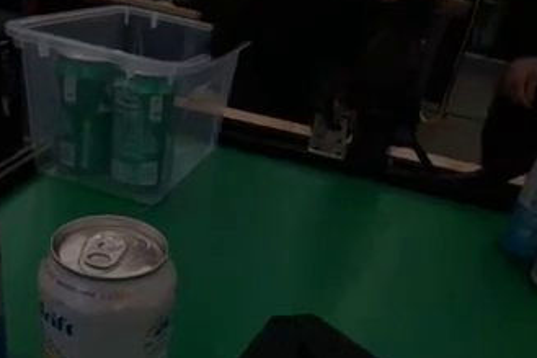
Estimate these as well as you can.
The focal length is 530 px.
The green Sprite can at [85, 74] — real length? Answer in meters.
0.12

For my lab report, what is the width of the green Sprite can at [85, 74]? Answer in meters.
0.05

